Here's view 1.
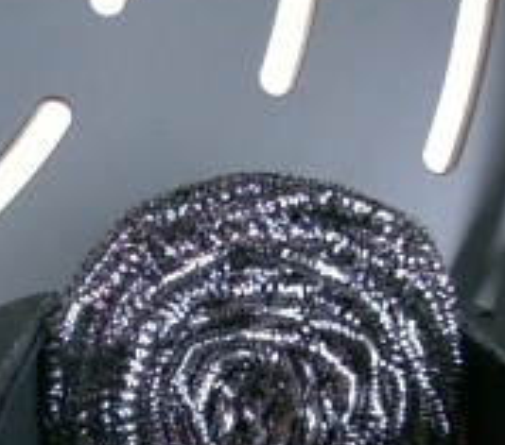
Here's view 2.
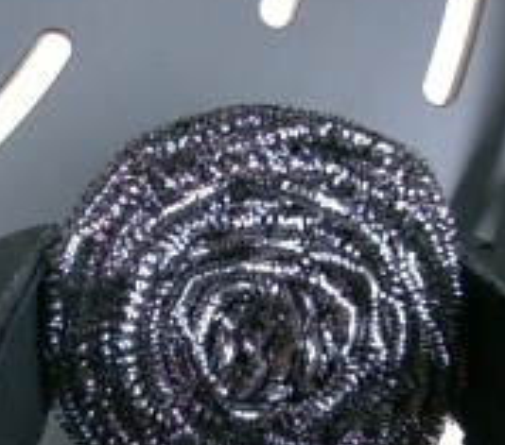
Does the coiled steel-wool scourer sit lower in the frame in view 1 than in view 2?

yes

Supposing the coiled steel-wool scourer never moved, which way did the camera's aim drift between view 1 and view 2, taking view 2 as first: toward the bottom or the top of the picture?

the top

